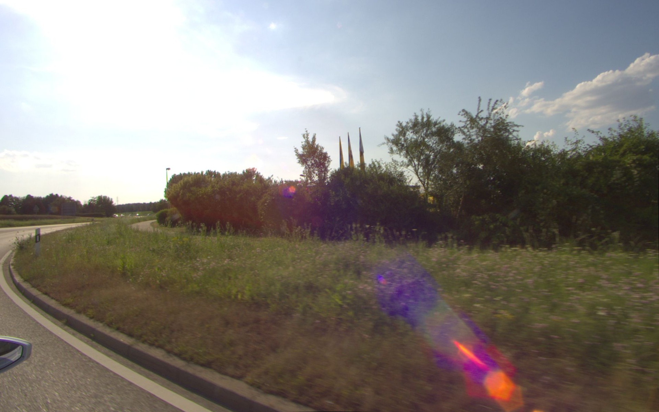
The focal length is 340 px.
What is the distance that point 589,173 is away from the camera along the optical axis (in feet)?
37.0

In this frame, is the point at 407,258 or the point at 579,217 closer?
the point at 407,258

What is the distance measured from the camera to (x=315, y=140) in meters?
17.5

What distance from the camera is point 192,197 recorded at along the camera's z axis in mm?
22265

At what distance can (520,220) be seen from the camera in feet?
37.6

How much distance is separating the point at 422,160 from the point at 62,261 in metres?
12.7

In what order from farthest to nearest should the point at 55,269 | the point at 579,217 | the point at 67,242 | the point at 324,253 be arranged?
the point at 67,242 → the point at 579,217 → the point at 55,269 → the point at 324,253

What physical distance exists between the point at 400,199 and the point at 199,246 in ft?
23.6

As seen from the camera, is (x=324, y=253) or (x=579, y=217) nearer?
(x=324, y=253)

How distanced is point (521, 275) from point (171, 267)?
6.30 meters

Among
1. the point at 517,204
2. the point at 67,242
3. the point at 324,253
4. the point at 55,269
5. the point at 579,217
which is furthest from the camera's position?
the point at 67,242

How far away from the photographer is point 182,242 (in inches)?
372

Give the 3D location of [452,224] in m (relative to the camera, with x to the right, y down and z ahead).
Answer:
(4.66, 0.44, 12.86)

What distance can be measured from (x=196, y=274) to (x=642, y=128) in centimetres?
1425

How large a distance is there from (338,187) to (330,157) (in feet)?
10.4

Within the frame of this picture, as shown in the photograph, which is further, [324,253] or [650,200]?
[650,200]

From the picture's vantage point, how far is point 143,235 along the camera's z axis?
1602 cm

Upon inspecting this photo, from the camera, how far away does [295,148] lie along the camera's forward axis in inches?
661

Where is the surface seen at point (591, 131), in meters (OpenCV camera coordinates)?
(9.66, -2.86, 12.43)

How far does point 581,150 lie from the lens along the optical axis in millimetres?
12677

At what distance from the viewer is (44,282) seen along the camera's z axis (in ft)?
22.7

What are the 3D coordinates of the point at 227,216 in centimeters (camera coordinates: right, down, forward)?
(-633, 23, 2085)

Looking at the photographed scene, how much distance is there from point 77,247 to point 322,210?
8.73m
